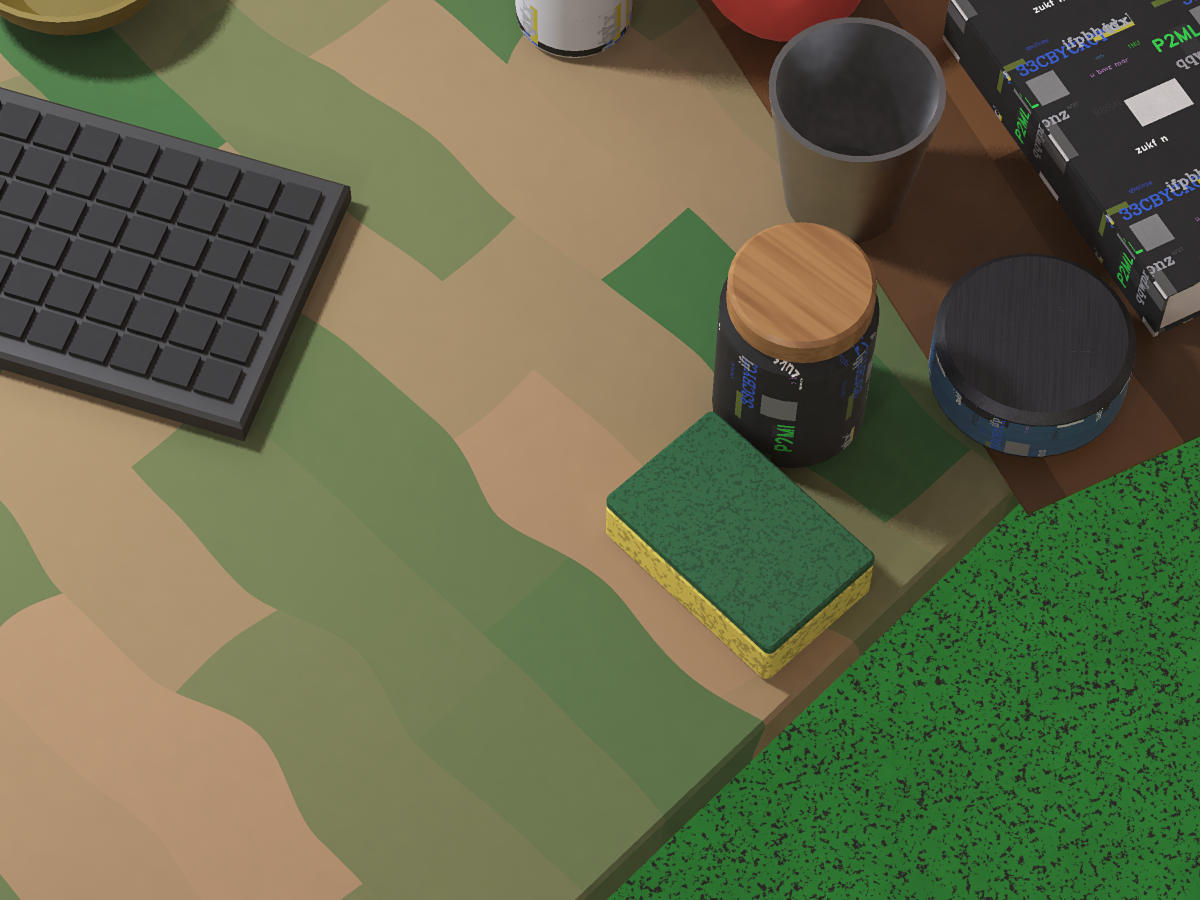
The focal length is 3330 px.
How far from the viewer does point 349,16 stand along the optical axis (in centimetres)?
152.0

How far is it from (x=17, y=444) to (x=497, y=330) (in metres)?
0.210

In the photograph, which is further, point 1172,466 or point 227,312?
point 1172,466

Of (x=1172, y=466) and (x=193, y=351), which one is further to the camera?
(x=1172, y=466)

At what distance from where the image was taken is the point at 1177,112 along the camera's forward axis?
1456mm

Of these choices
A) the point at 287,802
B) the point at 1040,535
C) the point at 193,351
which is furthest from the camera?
the point at 1040,535

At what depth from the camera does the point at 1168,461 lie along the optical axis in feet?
7.921

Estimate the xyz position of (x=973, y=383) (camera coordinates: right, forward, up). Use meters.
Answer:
(0.155, 1.384, 0.028)

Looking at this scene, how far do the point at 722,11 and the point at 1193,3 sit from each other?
210 mm

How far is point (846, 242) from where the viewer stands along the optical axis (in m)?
1.342

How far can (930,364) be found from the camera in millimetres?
1415

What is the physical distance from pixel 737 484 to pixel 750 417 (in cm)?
2.9

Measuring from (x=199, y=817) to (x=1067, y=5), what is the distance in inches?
20.84

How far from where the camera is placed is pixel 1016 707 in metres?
2.316

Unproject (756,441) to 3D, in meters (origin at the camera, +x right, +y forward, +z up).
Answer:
(0.065, 1.387, 0.004)

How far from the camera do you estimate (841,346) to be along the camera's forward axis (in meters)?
1.326

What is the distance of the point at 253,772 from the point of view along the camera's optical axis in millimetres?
1334

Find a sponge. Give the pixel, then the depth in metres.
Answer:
(739, 544), 1.353 metres

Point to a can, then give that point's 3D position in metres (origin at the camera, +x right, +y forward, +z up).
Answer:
(1031, 355), at (0.180, 1.391, 0.040)
